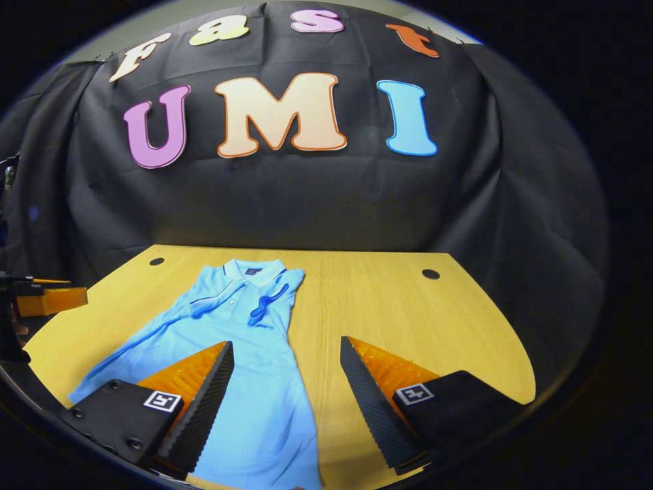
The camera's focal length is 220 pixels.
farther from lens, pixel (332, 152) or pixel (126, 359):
Pixel (332, 152)
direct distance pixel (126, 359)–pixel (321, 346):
0.368 meters
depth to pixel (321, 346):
0.333 meters
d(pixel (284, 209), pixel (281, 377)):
0.498 meters
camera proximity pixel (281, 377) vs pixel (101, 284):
Pixel (281, 377)
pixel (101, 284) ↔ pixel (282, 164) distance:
0.702 meters
